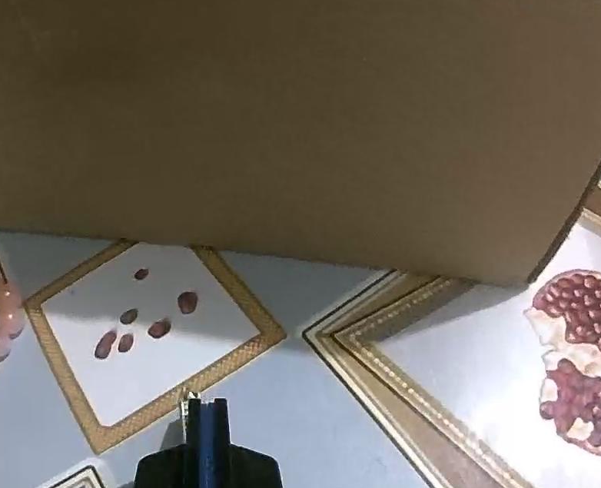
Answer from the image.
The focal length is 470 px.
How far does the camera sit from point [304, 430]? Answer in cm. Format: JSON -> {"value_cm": 12.0}
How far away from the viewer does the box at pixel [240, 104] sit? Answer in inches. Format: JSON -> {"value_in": 4.0}
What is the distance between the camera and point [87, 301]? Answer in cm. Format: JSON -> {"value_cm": 14.6}
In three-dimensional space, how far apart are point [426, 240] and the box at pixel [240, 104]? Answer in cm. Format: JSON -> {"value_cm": 6.4}
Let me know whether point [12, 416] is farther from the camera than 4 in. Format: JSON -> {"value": true}
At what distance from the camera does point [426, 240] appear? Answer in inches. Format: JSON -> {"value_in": 5.2}
